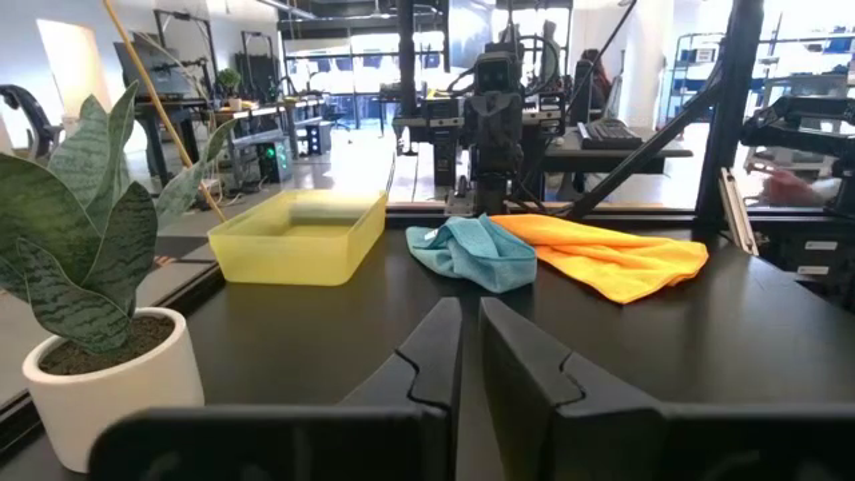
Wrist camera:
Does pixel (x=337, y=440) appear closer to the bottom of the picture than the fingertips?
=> Yes.
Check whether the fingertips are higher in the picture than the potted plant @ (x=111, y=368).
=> Yes.
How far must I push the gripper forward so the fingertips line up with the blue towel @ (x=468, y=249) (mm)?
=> For the fingertips to be even with the blue towel @ (x=468, y=249), the arm must advance 393 mm.
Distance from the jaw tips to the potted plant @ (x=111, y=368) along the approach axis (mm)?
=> For the fingertips to be even with the potted plant @ (x=111, y=368), the arm must advance 136 mm.
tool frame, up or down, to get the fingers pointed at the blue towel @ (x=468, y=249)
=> To aim directly at the blue towel @ (x=468, y=249), the end effector must shift, in its own frame, down.
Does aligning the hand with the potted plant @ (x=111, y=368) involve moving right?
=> No
